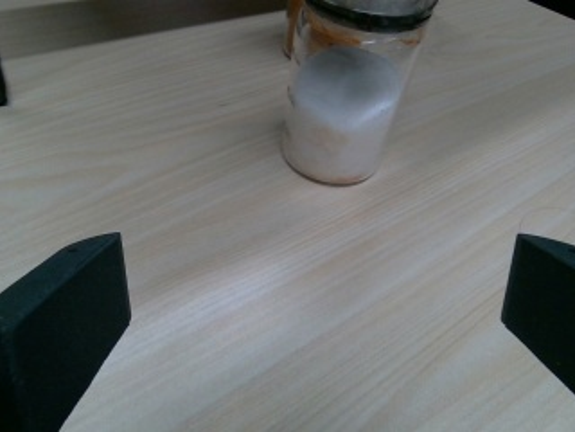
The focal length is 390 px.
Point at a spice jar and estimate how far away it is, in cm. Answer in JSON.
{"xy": [358, 36], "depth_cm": 22.2}
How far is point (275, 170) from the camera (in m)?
0.286
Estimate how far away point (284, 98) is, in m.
0.352
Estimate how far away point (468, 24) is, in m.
0.518
